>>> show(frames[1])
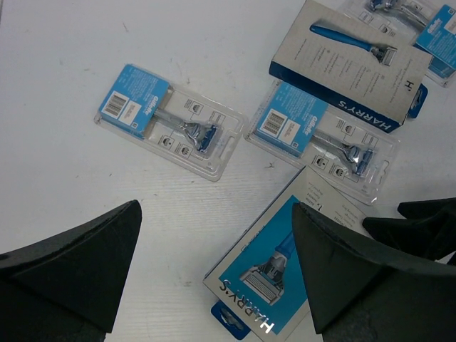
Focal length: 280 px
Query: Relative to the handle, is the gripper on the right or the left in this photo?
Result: left
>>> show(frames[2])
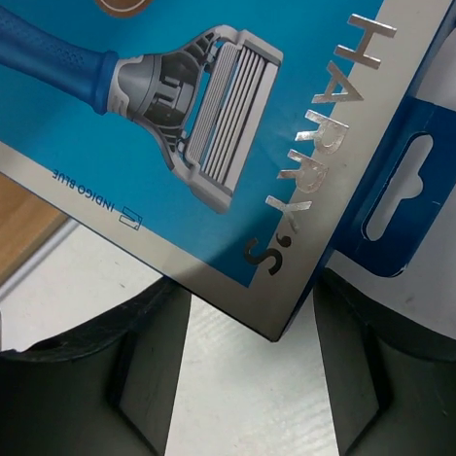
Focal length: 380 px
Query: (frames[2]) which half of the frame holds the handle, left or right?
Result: left
